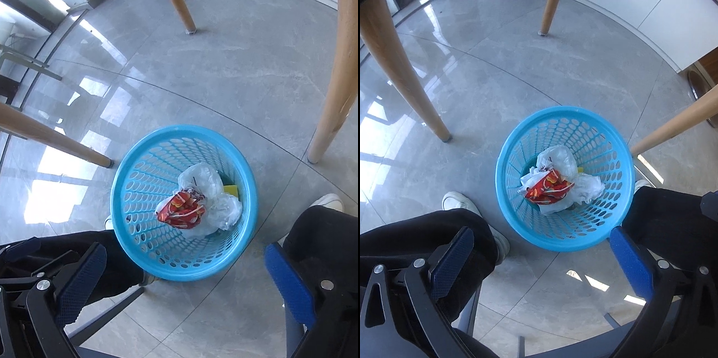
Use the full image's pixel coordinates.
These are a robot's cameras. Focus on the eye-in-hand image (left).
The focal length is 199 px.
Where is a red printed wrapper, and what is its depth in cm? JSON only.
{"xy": [182, 211], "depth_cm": 41.7}
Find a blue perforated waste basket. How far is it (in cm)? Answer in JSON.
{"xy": [135, 192], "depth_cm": 42.4}
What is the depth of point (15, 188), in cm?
101.0
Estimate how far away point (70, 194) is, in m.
0.765
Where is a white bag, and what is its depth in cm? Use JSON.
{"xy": [200, 179], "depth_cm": 48.4}
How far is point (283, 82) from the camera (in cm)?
50.7
